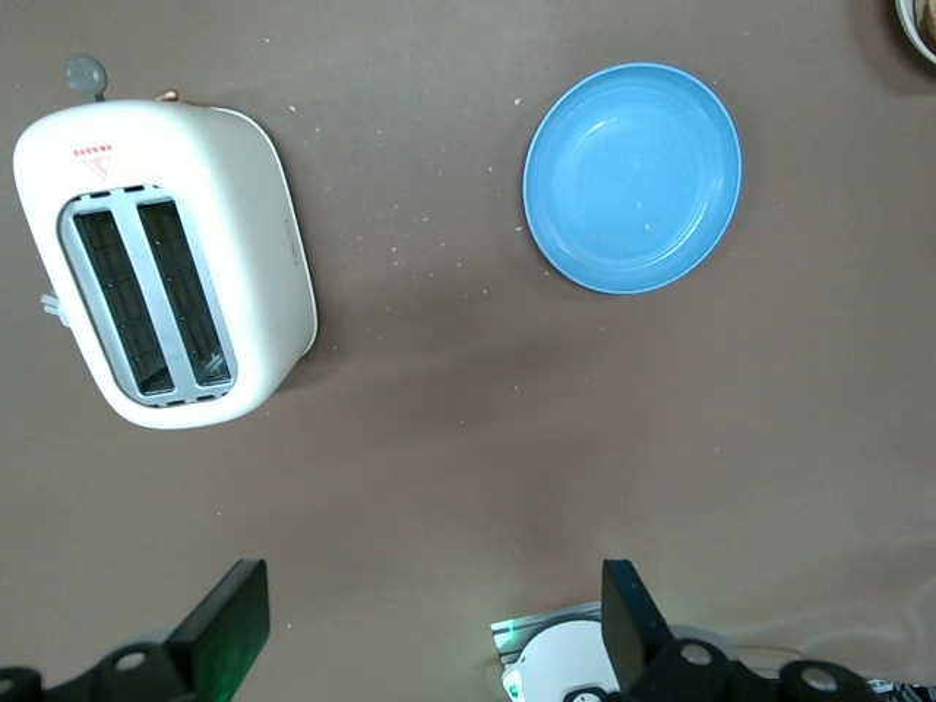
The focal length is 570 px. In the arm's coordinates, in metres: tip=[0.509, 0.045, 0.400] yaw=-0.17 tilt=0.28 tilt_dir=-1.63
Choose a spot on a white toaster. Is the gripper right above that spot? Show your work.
White toaster: at (157, 204)
Spot straight below the gripper: (446, 269)
Offset right in the picture ~ -0.188 m
Offset up in the picture ~ 0.082 m
Picture right, in the arm's axes = (cos(yaw), sin(yaw)) = (cos(-0.17), sin(-0.17)) = (0.986, -0.169)
Picture up, in the arm's axes = (-sin(yaw), cos(yaw)) = (0.169, 0.986)
Move = offset right * picture right + offset up * picture up = -0.188 * (0.986, -0.169) + 0.082 * (0.169, 0.986) = (-0.172, 0.113) m
Target = tip + move = (0.509, 0.045) + (-0.172, 0.113) = (0.337, 0.158) m
Length of the move = sqrt((-0.172)**2 + 0.113**2) = 0.206 m
Lined up (within 0.02 m)? 0.206 >= 0.02, so no
